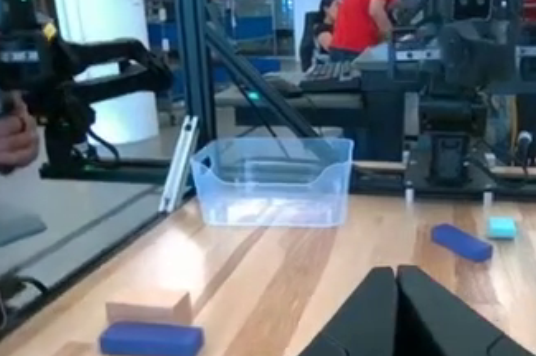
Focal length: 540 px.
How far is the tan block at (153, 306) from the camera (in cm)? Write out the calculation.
Physical size ≈ 6.7 cm
Edge pixels: (106, 304), (192, 308)
Apparent size = sqrt((192 - 106)^2 + (308 - 304)^2) = 86 px
Distance = focal length * physical size / apparent size = 540 * 6.7 / 86 = 42.1 cm
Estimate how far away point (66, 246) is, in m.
0.584
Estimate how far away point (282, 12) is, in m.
4.304
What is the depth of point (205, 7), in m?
0.728
